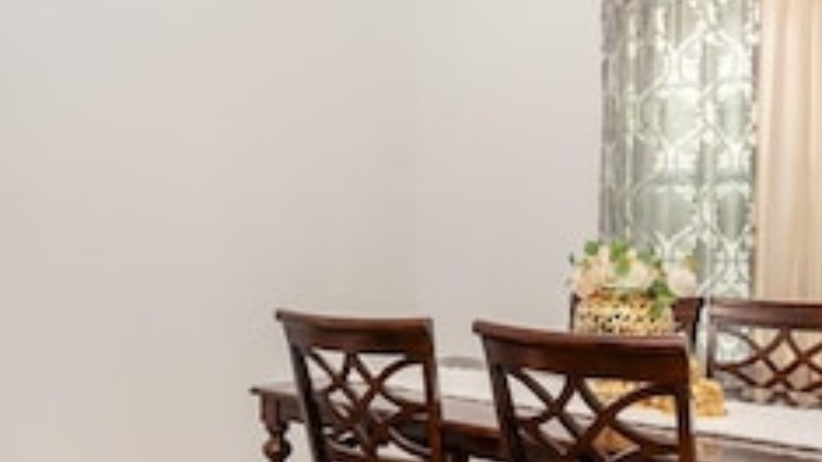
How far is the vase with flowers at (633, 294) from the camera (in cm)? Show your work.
Edges: (567, 284), (699, 284)
Actual size ≈ 32.6 cm
Size in pixels = 699 - 567 = 132 px
Focal length ≈ 950 px
Distance from the camera = focal length · actual size / size in pixels = 950 · 32.6 / 132 = 234.6 cm
